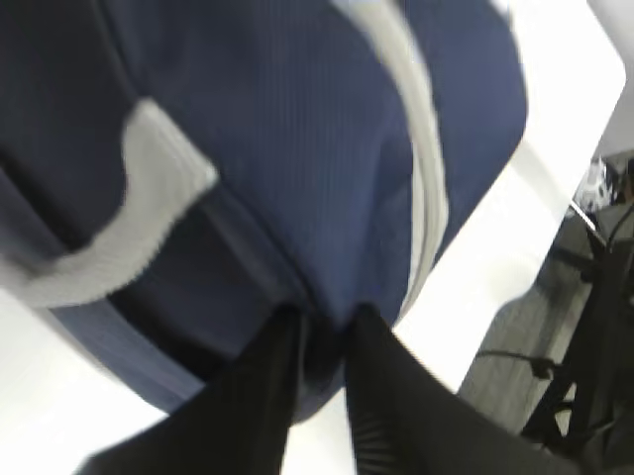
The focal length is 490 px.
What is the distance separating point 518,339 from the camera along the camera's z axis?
1.409m

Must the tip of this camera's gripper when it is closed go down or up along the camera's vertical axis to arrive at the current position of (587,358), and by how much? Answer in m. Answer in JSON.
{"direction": "down", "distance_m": 0.123}

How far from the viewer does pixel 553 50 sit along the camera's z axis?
54.6cm

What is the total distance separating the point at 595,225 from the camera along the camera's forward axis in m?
1.217

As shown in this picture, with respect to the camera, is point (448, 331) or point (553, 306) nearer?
point (448, 331)

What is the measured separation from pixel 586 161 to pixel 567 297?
3.756ft

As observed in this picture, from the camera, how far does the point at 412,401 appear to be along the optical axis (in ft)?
0.248

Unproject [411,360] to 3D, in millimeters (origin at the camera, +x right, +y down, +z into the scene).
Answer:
(17, 26, 90)

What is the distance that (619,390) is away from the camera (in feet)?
1.784

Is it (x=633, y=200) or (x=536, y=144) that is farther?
(x=633, y=200)

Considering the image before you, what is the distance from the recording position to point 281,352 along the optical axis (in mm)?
91

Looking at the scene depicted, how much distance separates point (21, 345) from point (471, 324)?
33.9 cm

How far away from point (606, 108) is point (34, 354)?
62.6 centimetres

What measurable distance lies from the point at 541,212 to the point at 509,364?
1044 millimetres

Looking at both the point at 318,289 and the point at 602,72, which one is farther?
the point at 602,72

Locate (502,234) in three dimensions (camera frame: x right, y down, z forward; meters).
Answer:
(0.176, 0.012, 0.464)

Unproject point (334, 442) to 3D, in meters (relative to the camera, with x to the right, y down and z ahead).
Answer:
(0.014, 0.174, 0.385)

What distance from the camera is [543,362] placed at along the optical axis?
1446mm

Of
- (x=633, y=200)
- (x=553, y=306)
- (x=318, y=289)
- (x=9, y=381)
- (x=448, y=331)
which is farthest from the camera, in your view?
(x=553, y=306)

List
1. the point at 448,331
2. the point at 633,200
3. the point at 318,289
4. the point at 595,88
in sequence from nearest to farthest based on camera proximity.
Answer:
1. the point at 318,289
2. the point at 448,331
3. the point at 595,88
4. the point at 633,200

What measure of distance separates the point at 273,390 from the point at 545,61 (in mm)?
559

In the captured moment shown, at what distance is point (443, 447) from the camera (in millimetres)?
62

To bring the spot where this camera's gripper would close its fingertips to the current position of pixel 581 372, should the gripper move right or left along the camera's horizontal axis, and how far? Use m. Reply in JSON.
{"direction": "right", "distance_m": 0.298}

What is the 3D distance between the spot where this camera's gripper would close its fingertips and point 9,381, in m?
0.254

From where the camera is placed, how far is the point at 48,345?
30.0 centimetres

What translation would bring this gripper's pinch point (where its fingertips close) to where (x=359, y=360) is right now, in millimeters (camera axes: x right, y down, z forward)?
(6, -4, -23)
